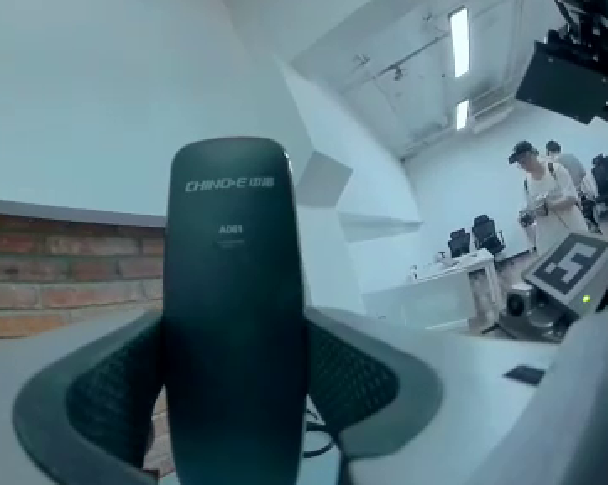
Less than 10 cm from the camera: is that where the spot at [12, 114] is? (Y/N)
N
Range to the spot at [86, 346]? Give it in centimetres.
6.0 cm
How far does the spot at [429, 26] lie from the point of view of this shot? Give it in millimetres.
2130 mm
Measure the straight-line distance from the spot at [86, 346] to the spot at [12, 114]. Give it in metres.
0.544 m
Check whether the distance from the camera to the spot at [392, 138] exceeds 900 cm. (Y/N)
N
